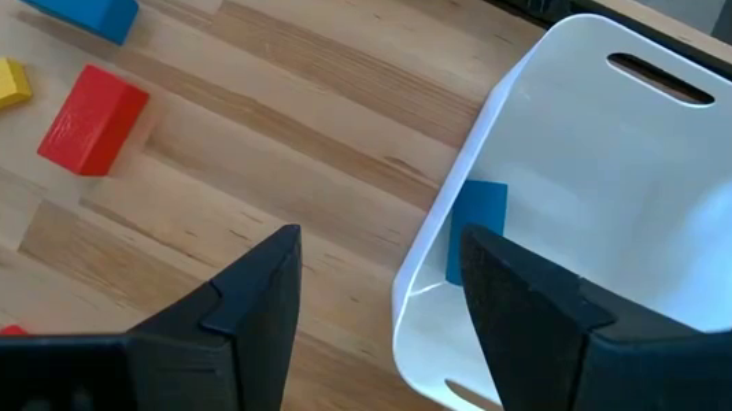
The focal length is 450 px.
Give me a length estimate for the red block @ (x=89, y=130). I need it in mm. Answer: 60
Work out how far the red block @ (x=89, y=130) is from the camera's viewpoint. I need it in mm. Answer: 255
